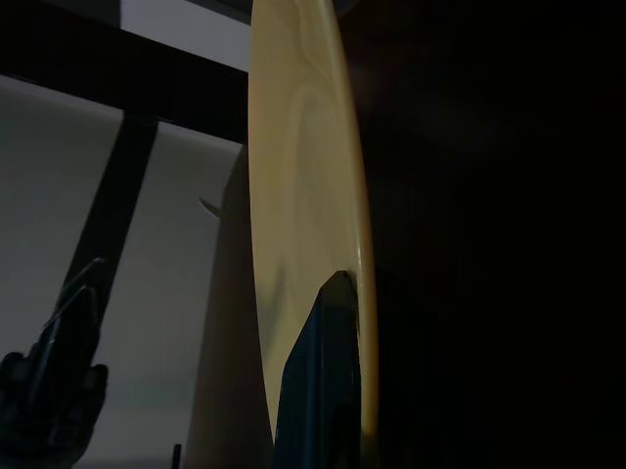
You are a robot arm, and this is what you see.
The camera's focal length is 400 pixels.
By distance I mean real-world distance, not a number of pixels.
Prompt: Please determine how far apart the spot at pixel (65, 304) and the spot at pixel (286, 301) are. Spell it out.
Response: twelve centimetres

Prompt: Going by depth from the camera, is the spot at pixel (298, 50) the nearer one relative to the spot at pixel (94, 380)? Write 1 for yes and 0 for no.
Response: 1

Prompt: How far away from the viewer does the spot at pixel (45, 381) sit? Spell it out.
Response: twenty centimetres

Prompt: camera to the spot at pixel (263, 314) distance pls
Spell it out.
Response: twenty-two centimetres

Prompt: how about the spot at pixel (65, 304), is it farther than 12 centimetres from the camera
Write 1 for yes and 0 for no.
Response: 1

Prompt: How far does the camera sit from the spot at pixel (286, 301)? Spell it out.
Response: nineteen centimetres

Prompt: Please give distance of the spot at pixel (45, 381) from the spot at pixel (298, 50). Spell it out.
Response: twenty centimetres

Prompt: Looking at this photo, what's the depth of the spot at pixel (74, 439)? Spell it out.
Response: twenty-two centimetres

